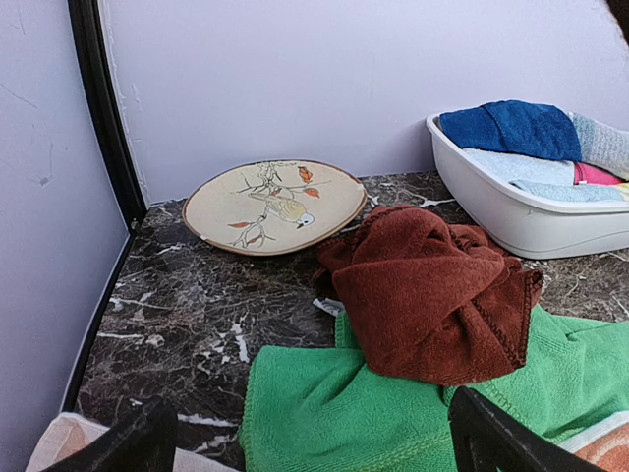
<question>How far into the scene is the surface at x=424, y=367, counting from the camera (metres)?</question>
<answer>0.155 metres</answer>
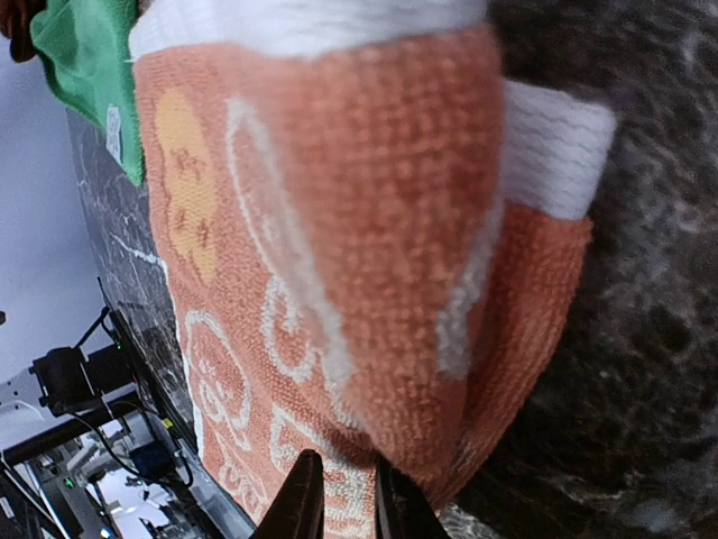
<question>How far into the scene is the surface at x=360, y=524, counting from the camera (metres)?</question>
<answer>0.098 metres</answer>
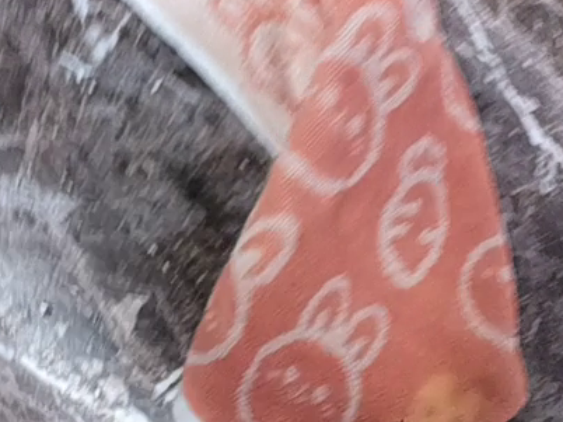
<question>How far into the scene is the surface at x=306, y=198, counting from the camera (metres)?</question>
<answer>0.161 metres</answer>
